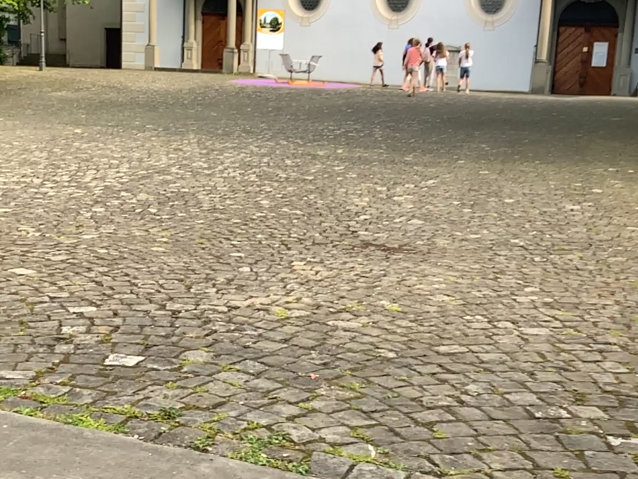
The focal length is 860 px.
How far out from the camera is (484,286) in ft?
12.1

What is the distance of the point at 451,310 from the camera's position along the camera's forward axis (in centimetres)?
321

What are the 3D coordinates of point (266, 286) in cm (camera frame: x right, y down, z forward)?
(-22, 19, 351)

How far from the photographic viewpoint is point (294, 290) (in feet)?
11.3

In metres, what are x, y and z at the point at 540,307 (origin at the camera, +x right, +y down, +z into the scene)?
(0.85, 0.26, 3.33)

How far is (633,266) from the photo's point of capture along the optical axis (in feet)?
14.1

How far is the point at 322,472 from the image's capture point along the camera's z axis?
5.55 ft

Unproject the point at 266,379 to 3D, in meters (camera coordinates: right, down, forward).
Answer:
(-0.14, 0.37, 2.25)

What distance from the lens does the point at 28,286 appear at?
10.7 ft

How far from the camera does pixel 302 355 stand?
2.51 meters

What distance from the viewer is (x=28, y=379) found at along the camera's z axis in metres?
2.17

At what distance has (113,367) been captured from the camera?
2298 mm

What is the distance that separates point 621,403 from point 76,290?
2010 millimetres
